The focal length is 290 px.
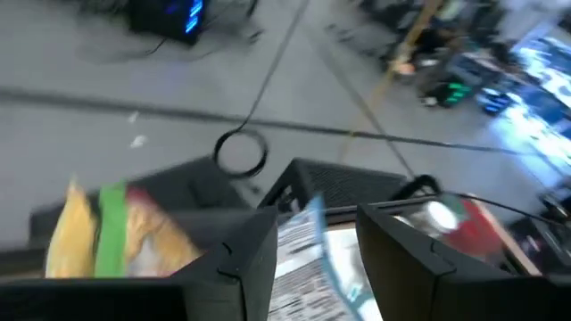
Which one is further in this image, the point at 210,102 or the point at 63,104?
the point at 210,102

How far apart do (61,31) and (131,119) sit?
0.732 meters

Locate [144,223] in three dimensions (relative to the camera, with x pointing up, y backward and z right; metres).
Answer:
(-0.040, -0.191, -0.096)

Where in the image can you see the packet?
(302, 259)

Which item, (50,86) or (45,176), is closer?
(45,176)

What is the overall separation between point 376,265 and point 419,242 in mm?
19

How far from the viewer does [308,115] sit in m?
2.421

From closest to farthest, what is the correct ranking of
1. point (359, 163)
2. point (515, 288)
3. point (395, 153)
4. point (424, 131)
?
point (515, 288) → point (359, 163) → point (395, 153) → point (424, 131)

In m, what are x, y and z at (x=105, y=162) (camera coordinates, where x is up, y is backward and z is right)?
(0.004, -1.272, -0.808)

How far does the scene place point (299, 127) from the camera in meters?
2.244

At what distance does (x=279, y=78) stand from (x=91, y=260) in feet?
8.410

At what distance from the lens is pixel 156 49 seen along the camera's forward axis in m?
1.978

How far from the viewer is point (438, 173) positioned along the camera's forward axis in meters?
2.877

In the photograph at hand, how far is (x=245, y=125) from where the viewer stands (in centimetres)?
192.8

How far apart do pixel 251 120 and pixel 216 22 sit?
125.8 cm

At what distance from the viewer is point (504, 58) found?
439.3 cm

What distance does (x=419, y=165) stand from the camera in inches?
110.16

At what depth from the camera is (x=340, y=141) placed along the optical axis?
2413 millimetres
